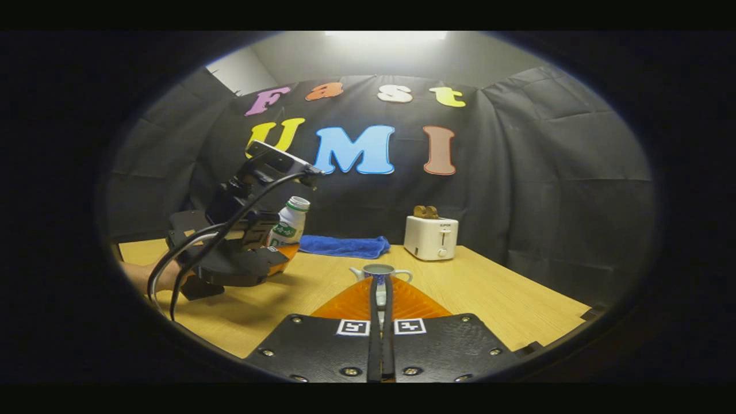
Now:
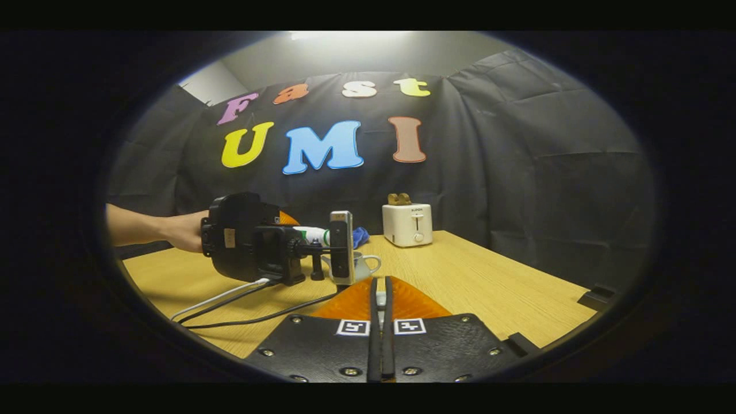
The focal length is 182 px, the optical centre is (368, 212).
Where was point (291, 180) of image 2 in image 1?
[317, 181]
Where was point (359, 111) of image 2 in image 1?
[393, 117]
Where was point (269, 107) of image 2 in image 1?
[301, 103]
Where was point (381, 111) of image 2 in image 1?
[416, 118]
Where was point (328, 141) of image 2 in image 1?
[360, 145]
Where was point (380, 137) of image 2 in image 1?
[413, 146]
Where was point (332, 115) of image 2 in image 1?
[365, 118]
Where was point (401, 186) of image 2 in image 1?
[428, 197]
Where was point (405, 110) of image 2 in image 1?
[439, 119]
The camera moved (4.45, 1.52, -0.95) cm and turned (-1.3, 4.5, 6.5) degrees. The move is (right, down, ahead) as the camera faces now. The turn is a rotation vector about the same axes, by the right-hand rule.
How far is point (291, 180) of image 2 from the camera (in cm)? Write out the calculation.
Same point in image 1: (317, 181)
Lens distortion: small
Without the rotation = (317, 181) rotated by (1.3, -4.5, -6.5) degrees = (297, 183)
Disparity in x = 297 − 291 = 6 px, too small to triangulate
Depth by eye ≈ 74.7 cm
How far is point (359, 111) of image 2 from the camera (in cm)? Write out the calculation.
Same point in image 1: (393, 117)
Lens distortion: too large to triangulate
Depth by eye ≈ 75.2 cm
